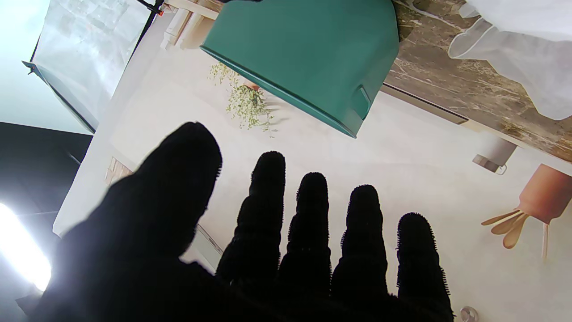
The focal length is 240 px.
[request] For this image, determine the depth of the spot at pixel column 93, row 159. (in cm) Roughly is fine. Spell it out.
[reply] one hundred ten centimetres
[request] What depth does the camera see the spot at pixel column 509, row 122 at (cm)? Roughly is fine. Spell it out.
[reply] thirty-nine centimetres
[request] Range to the spot at pixel column 104, row 91 (cm)? Roughly is fine. Spell it out.
[reply] one hundred seventy centimetres
[request] From where this photo was taken, how far away is the spot at pixel column 223, row 197 (cm)? Roughly is fine. Spell it out.
[reply] seventy-nine centimetres
[request] Relative to the camera, is the spot at pixel column 391, row 163 farther off than the spot at pixel column 269, row 137? Yes or no?
[reply] no
[request] what is distance between the spot at pixel column 509, row 122 and the spot at pixel column 104, row 91
(in cm) Roughly is fine. Spell it out.
[reply] two hundred fifteen centimetres
[request] depth of the spot at pixel column 222, row 147
(in cm) Roughly is fine. Spell it out.
[reply] eighty-one centimetres
[request] I'm wondering how far the spot at pixel column 391, row 163 is from the spot at pixel column 93, row 159. (in cm) Roughly is fine. Spell it out.
[reply] one hundred twenty-five centimetres
